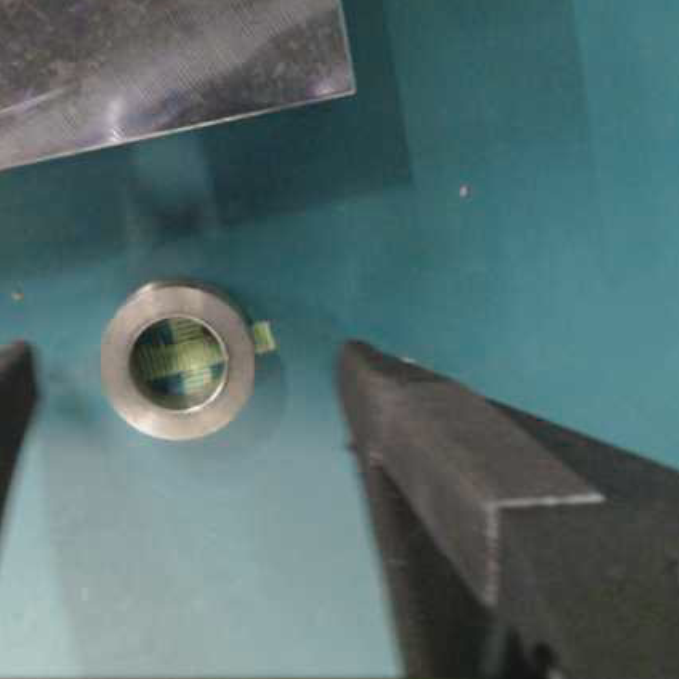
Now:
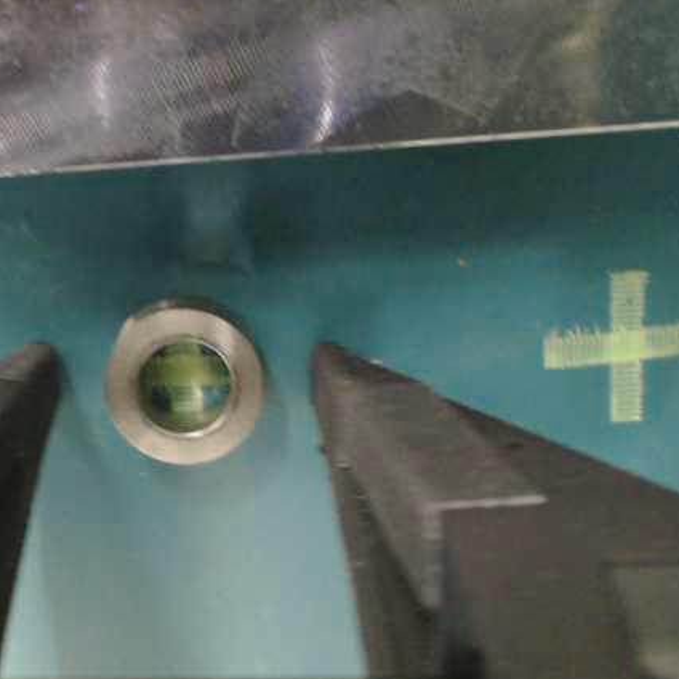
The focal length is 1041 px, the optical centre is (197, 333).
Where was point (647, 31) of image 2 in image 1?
[54, 65]
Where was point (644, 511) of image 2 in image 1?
on the gripper
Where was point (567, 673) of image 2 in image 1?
on the gripper
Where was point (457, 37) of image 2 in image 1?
out of view
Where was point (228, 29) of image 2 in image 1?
out of view
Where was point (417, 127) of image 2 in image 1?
out of view
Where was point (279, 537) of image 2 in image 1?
out of view
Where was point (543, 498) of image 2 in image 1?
on the gripper
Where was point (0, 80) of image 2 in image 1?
out of view
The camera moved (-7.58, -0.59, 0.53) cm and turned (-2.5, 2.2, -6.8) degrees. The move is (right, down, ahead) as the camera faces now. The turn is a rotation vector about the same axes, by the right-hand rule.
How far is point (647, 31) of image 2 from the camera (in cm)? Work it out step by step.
In image 1: (54, 65)
Lens distortion: small
With the camera's turn undone = (54, 65) rotated by (2.5, -2.2, 6.8) degrees = (47, -3)
Disparity in x = 47 - 647 = -600 px
Pixels from centre = 47 - 197 = -150 px
Depth = (focal length * move right - pixels from centre * move ahead) / disparity = (1041 * (-7.58) - (-150) * 0.53) / (-600) = (-7890.78 - (-79.5)) / (-600) = -7811.28 / (-600) = 13.0 cm
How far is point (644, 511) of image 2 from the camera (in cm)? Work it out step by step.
In image 1: it moves with the camera, so can't triangulate
Estimated depth: about 8.8 cm
